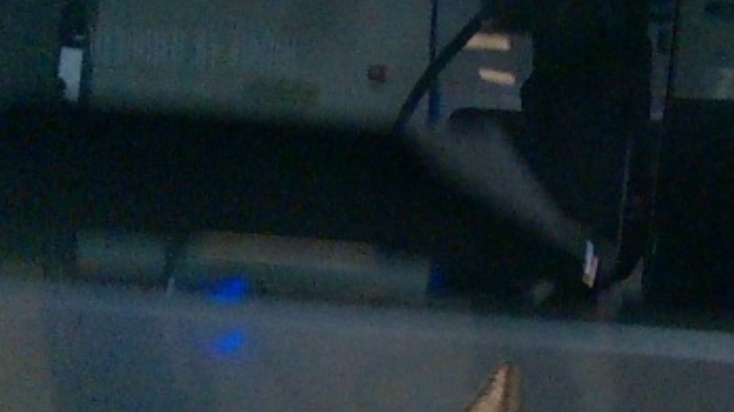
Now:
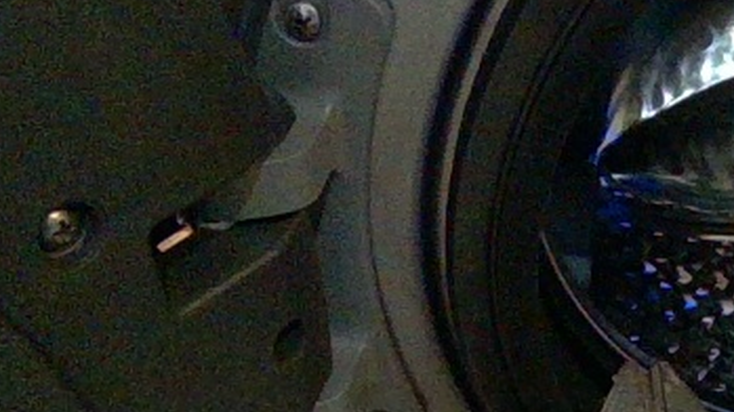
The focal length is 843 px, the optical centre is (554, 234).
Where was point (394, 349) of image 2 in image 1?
out of view
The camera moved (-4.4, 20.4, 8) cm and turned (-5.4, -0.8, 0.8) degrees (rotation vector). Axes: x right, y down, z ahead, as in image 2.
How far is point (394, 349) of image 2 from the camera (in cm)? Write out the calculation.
In image 1: out of view, so can't triangulate
Depth by eye ≈ 26.2 cm
